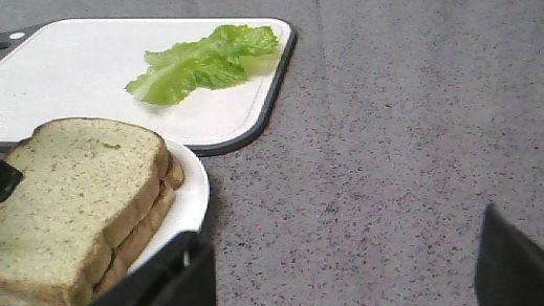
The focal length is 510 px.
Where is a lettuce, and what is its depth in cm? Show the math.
Location: (204, 63)
Opposite edges: (128, 91), (278, 38)
Span in the image = √((278 − 128)² + (91 − 38)²) = 159 px
Physical span ≈ 15.0 cm
Distance from the camera = focal length × physical span ÷ span in the image = 510 × 15.0 ÷ 159 = 48.1 cm
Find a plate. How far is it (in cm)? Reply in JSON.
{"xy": [190, 198], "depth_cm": 36.0}
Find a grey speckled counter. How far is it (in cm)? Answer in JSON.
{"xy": [450, 91], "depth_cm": 47.1}
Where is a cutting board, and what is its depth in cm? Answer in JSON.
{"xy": [64, 72], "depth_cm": 52.7}
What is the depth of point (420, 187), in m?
0.37
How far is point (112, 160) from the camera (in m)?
0.35
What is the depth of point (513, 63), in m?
0.50
